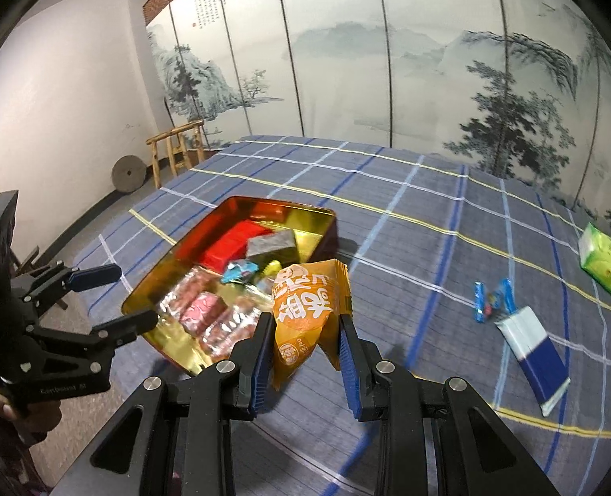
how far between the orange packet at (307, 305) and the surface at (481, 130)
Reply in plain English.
The distance from the orange packet at (307, 305) to the surface at (481, 130) is 106.2 centimeters.
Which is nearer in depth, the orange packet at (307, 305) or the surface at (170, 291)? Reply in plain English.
When the orange packet at (307, 305) and the surface at (170, 291) are compared by distance to the camera, the closer is the orange packet at (307, 305).
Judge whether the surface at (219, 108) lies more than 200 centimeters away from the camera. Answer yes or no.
No
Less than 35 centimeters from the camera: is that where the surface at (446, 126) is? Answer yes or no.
No
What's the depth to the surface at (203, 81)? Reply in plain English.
The surface at (203, 81) is at a depth of 138.2 centimeters.
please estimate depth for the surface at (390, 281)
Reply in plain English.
The z-distance from the camera to the surface at (390, 281) is 26.8 centimeters.
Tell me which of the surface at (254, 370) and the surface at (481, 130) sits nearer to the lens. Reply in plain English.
Of the surface at (254, 370) and the surface at (481, 130), the camera is closer to the surface at (254, 370).
